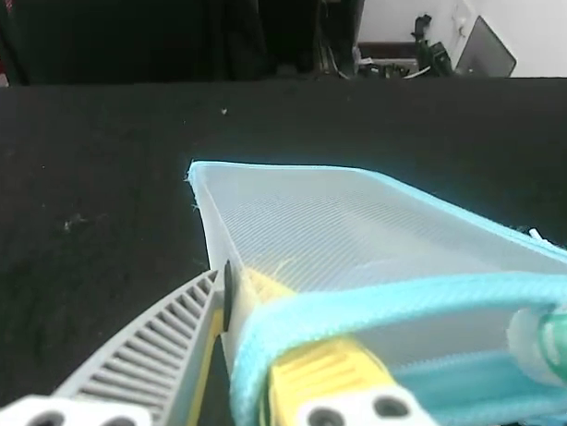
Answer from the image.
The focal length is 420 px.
Is it the spot at (26, 103) or the spot at (90, 49) that's closer to the camera? Answer: the spot at (26, 103)
If you measured from the camera, would the spot at (45, 180) or the spot at (415, 300) be closer? Answer: the spot at (415, 300)
Distance of the spot at (26, 103) relative to the spot at (547, 105)? Answer: 58.1 centimetres
what is distance of the spot at (539, 127) to the camera Answer: 44.3 centimetres
Find the real distance, not the image one, between the spot at (45, 180) and the spot at (563, 159). Answer: 49.7 centimetres
